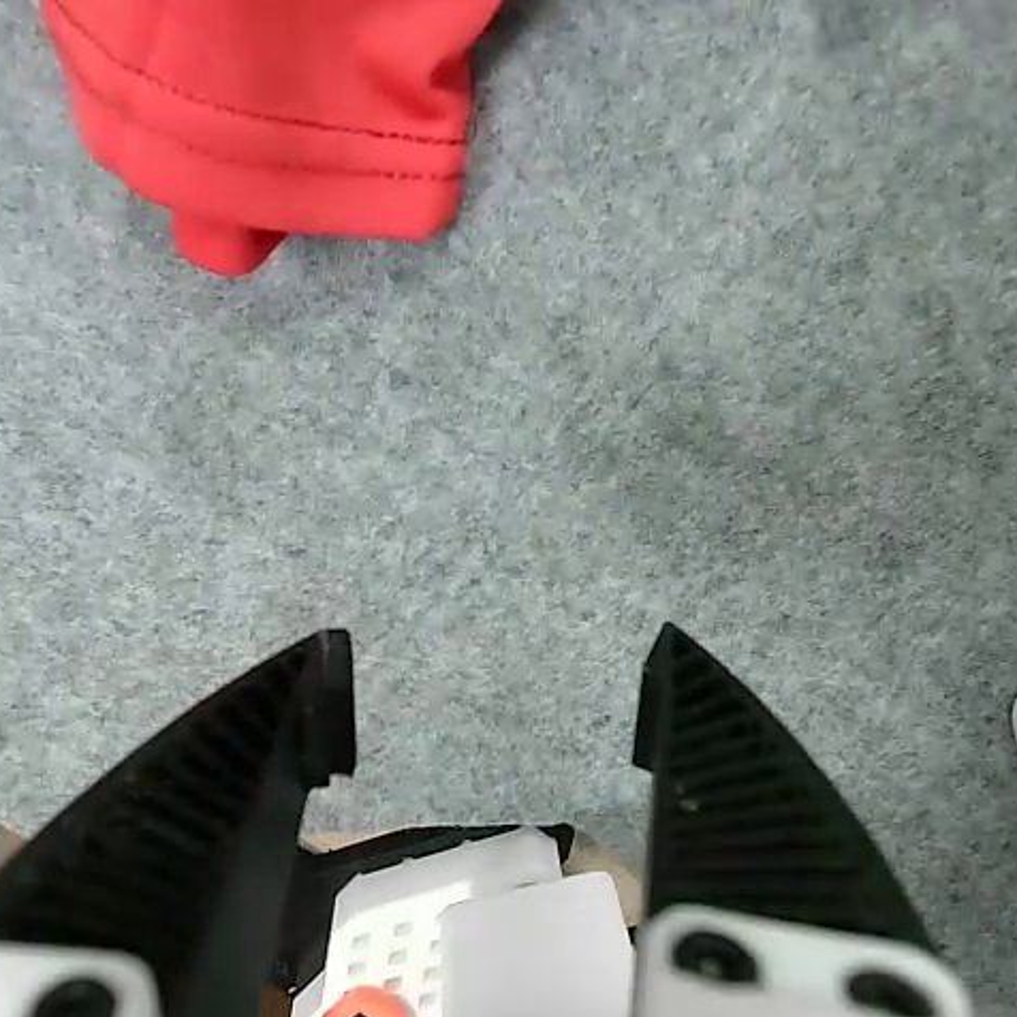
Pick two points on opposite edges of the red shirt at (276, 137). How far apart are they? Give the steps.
Actual size ≈ 6.5 cm
Edges: (82, 137), (468, 137)
Size in pixels = 468 - 82 = 386 px
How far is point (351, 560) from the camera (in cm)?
21.6
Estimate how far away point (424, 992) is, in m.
0.239
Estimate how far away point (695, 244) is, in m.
0.189
